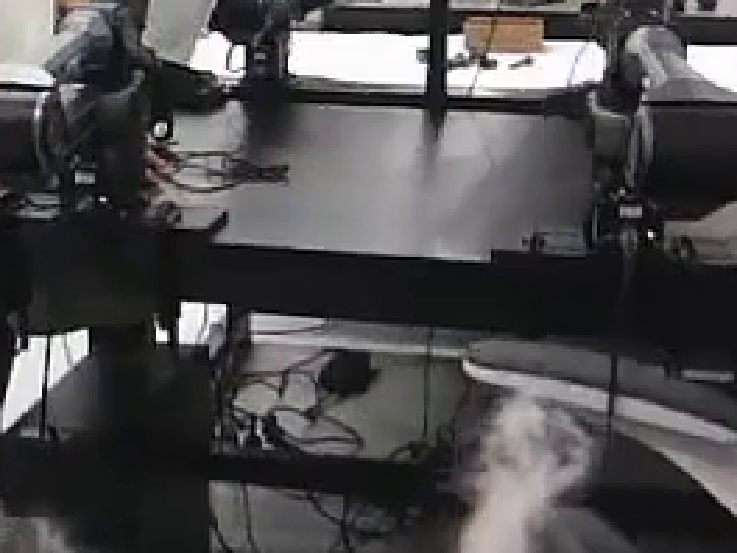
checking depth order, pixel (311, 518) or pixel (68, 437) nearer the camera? Pixel (68, 437).
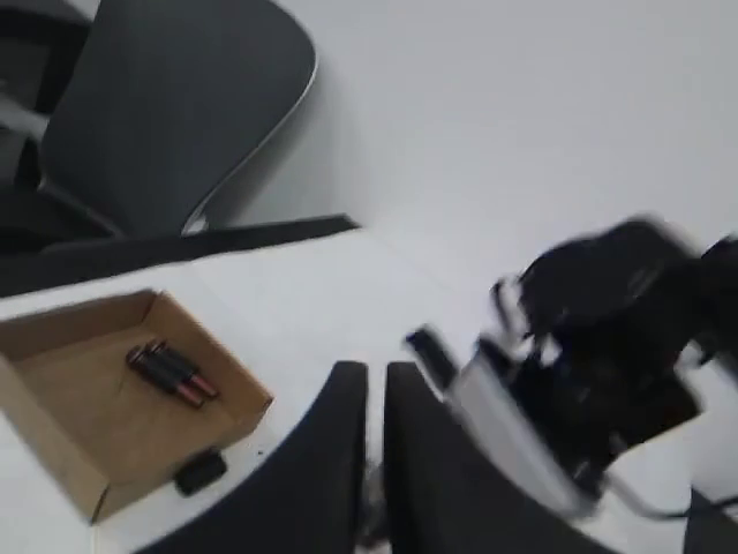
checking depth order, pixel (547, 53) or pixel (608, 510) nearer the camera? Pixel (608, 510).
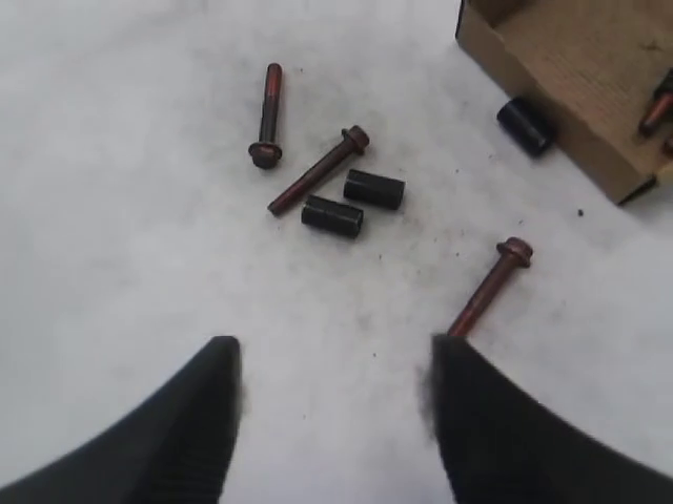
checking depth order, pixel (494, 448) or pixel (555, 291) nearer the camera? Pixel (494, 448).
